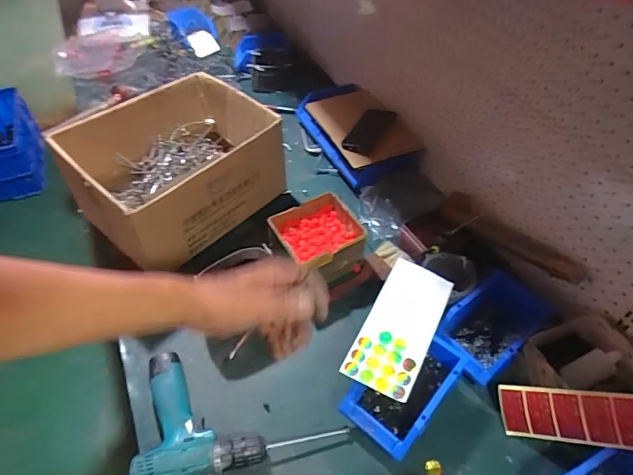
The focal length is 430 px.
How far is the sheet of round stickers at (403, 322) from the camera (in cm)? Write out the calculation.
Edges: (429, 270), (371, 388)
Physical size: about 21.5 cm
Size in pixels = sqrt((429 - 371)^2 + (388 - 270)^2) = 131 px
Distance = focal length * physical size / size in pixels = 430 * 21.5 / 131 = 70.6 cm
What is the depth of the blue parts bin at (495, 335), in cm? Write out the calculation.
Edges: (463, 371), (538, 297)
Physical size: about 18.2 cm
Size in pixels = sqrt((538 - 463)^2 + (371 - 297)^2) = 105 px
Distance = focal length * physical size / size in pixels = 430 * 18.2 / 105 = 74.5 cm
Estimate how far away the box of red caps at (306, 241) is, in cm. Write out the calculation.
Edges: (289, 208), (336, 279)
Physical size: about 16.9 cm
Size in pixels = sqrt((336 - 289)^2 + (279 - 208)^2) = 85 px
Distance = focal length * physical size / size in pixels = 430 * 16.9 / 85 = 85.5 cm
